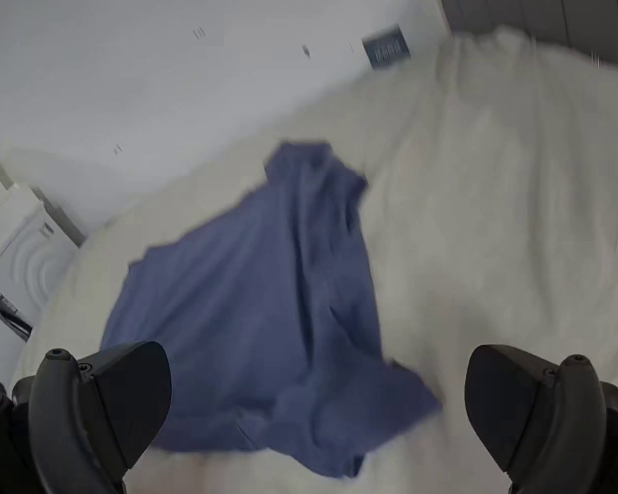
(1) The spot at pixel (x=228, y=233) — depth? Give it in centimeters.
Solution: 55.7 centimeters from the camera.
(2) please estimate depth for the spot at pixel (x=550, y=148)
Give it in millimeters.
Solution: Close to 296 millimeters.
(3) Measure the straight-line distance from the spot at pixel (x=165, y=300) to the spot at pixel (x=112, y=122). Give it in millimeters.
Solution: Looks like 1067 millimeters.
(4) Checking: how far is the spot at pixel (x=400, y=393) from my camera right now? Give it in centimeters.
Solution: Its depth is about 22.3 centimeters.
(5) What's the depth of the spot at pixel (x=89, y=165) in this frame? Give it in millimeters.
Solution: Maybe 1164 millimeters.
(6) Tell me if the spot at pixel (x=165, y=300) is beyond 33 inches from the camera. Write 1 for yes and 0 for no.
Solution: 0
